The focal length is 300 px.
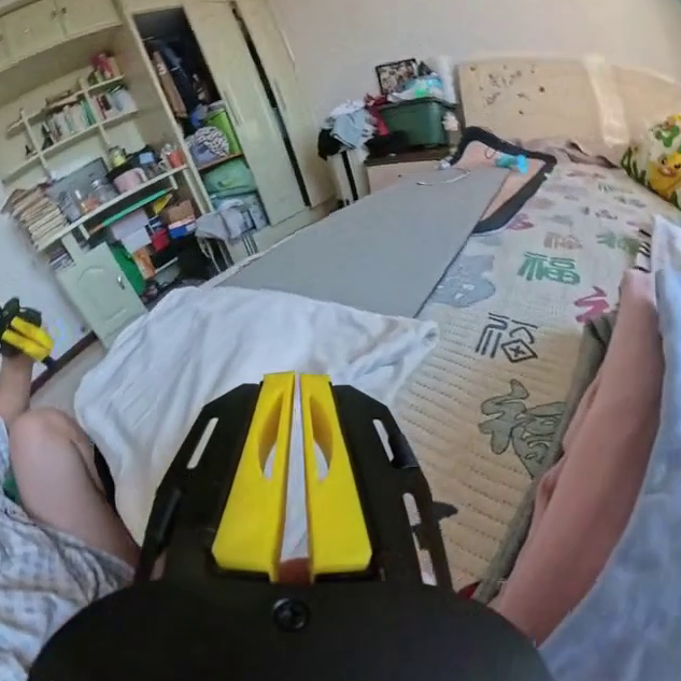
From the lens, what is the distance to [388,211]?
2.646ft

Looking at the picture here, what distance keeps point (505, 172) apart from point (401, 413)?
1.26 metres

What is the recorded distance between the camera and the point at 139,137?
1974mm

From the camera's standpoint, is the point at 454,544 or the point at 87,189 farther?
the point at 87,189

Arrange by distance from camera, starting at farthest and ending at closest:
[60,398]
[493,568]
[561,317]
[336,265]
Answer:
1. [60,398]
2. [336,265]
3. [561,317]
4. [493,568]

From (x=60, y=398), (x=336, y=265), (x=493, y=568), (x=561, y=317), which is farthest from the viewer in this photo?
(x=60, y=398)

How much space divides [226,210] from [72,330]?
1.80 m

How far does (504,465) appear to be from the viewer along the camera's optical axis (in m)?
0.21

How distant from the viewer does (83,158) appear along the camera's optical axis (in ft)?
5.50

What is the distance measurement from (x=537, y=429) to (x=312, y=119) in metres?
3.15

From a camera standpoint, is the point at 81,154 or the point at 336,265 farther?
the point at 81,154

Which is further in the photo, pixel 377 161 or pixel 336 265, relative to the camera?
pixel 377 161

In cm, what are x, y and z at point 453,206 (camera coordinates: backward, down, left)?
(-74.4, -35.4, -30.1)

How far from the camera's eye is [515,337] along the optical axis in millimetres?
319

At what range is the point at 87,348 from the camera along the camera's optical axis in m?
2.07

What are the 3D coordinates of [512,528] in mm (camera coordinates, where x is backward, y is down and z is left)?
(-169, 124, -126)

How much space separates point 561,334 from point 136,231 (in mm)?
2655

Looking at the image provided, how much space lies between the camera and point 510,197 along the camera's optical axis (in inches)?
29.66

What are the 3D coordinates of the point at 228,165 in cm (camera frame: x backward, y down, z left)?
(-219.4, -147.8, 86.3)

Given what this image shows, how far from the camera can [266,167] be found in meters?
2.37

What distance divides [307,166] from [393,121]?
1057 mm

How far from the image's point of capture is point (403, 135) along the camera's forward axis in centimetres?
180.6

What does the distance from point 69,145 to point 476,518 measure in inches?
124.46
